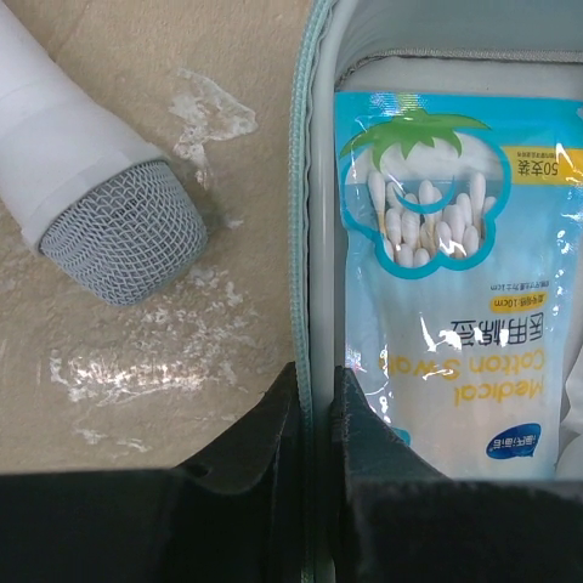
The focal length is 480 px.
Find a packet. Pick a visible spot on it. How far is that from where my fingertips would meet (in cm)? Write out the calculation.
Where the fingertips would meet: pixel (321, 373), depth ~ 14.8 cm
Packet: pixel (463, 188), depth ~ 15.8 cm
Ahead = object depth - fingertip depth = 15.8 - 14.8 = 1.0 cm
Right of the fingertips ~ 4.7 cm
Down from the fingertips ~ -6.0 cm
Distance = sqrt(ahead**2 + right**2 + down**2) = sqrt(1.0**2 + 4.7**2 + (-6.0)**2) = 7.7 cm
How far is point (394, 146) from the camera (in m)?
0.15
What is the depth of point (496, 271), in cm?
16.3
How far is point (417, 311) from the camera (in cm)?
16.4
